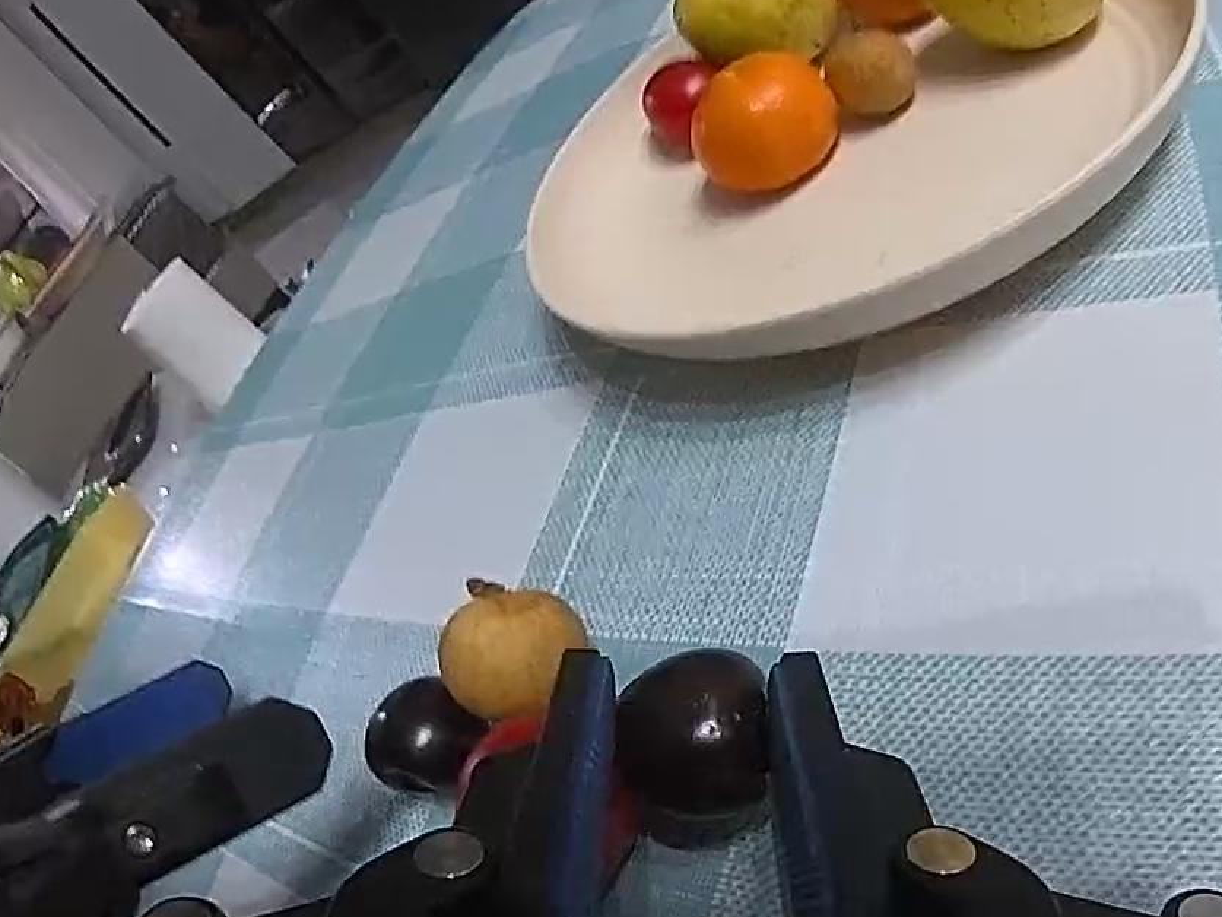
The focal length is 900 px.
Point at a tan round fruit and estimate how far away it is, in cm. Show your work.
Location: (510, 638)
Edge pixels: (474, 713), (541, 590)
Apparent span = √((541 − 474)² + (713 − 590)²) = 140 px
Physical span ≈ 2.6 cm
Depth = focal length × physical span / apparent span = 900 × 2.6 / 140 = 16.7 cm
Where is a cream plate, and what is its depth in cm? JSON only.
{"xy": [932, 203], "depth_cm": 20.2}
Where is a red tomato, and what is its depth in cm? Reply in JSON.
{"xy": [663, 98], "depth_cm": 26.5}
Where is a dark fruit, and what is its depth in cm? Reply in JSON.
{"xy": [421, 736], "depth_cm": 16.4}
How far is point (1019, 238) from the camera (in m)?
0.151
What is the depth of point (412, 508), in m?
0.253
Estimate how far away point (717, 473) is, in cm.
19.2
